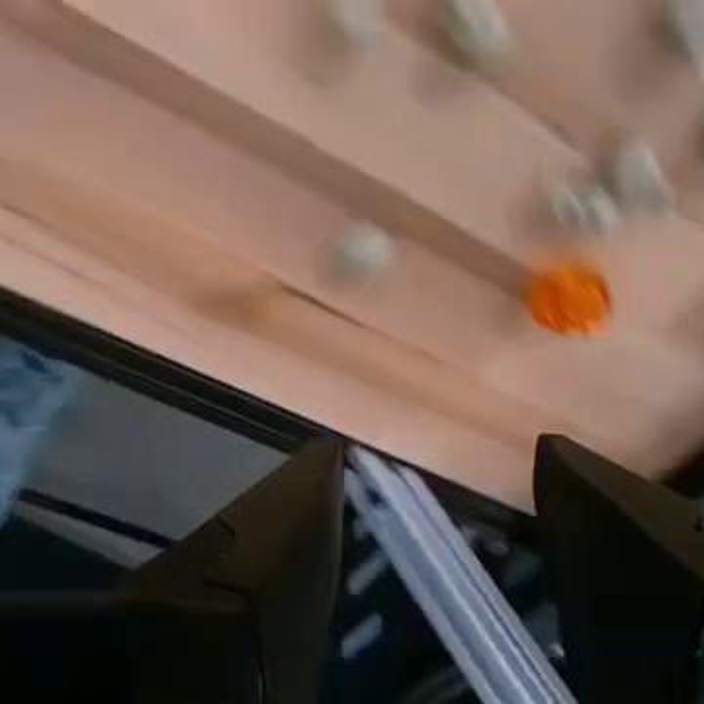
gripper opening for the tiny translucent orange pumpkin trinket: 2 cm.
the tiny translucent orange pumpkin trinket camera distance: 18 cm.
